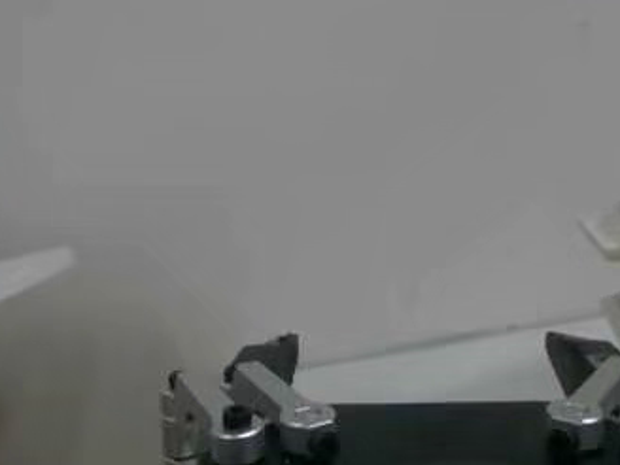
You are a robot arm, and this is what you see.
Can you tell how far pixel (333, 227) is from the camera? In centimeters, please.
71.1 centimeters.
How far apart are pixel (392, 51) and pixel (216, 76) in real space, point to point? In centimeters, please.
19.4 centimeters.
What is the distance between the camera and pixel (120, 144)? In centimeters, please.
72.9 centimeters.
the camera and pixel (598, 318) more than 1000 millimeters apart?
No.
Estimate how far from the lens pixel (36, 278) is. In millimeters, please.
597 millimeters.
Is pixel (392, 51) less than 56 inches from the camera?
Yes.
